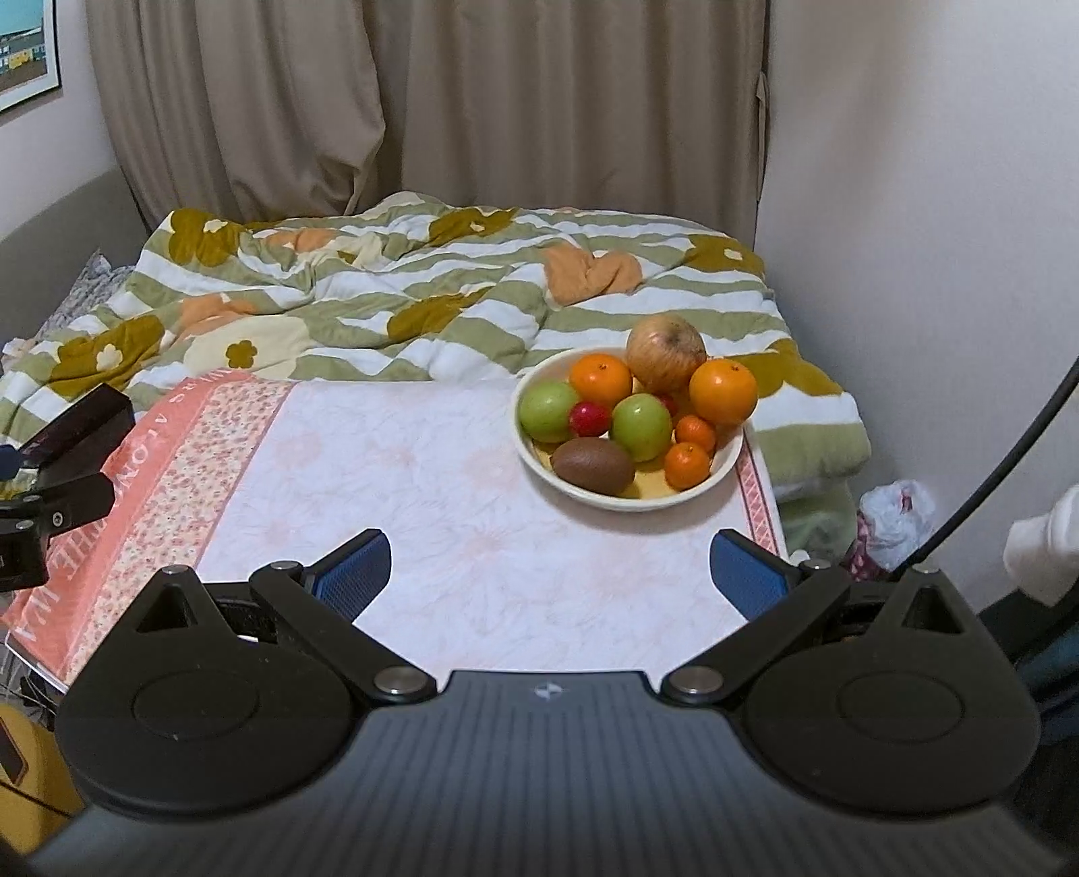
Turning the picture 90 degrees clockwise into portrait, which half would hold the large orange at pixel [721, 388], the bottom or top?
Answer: bottom
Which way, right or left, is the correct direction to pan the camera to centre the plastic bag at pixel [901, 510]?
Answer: right
